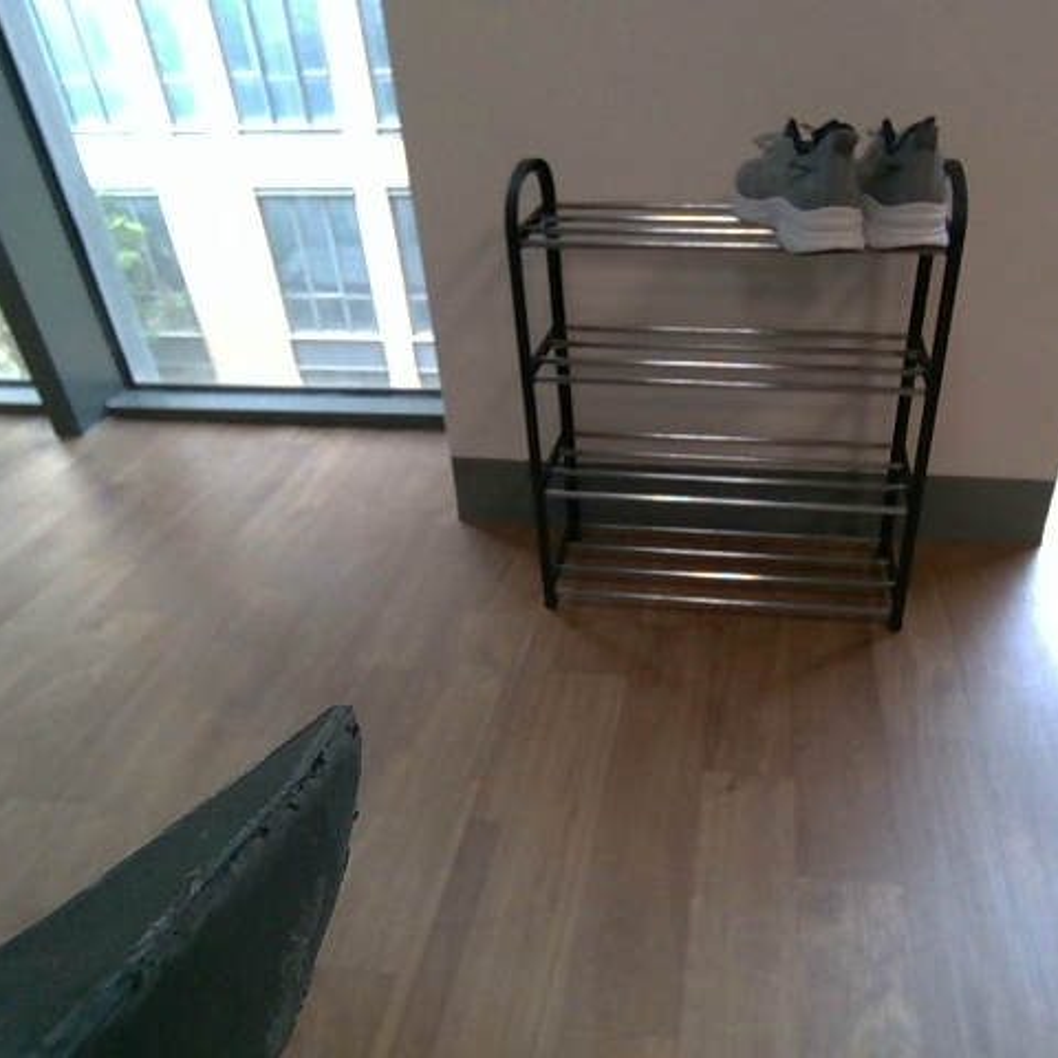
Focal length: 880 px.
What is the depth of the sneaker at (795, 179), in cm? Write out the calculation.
True span ~ 15.0 cm
Endpoints: (791, 122), (800, 252)
Span in the image = sqrt((800 - 791)**2 + (252 - 122)**2) = 130 px
Depth = focal length * true span / span in the image = 880 * 15.0 / 130 = 101.5 cm
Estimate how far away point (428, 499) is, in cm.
142.4
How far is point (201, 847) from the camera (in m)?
0.07
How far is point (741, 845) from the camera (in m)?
0.88
